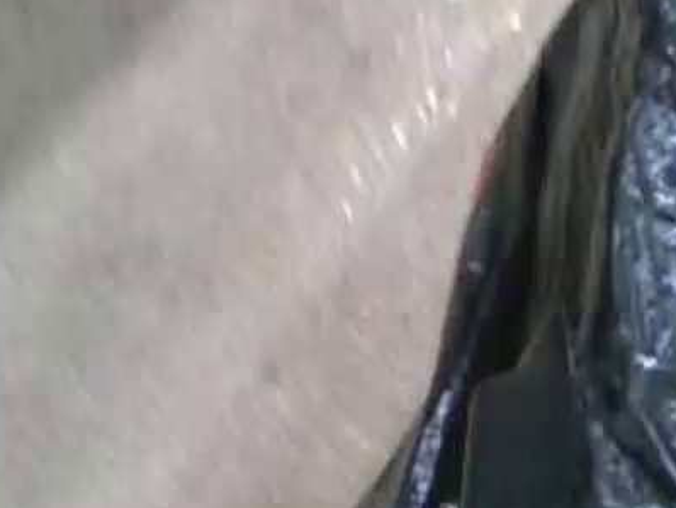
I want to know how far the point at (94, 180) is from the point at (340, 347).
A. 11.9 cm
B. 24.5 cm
A
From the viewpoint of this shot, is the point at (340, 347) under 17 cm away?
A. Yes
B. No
B
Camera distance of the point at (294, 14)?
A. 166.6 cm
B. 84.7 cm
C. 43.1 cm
C
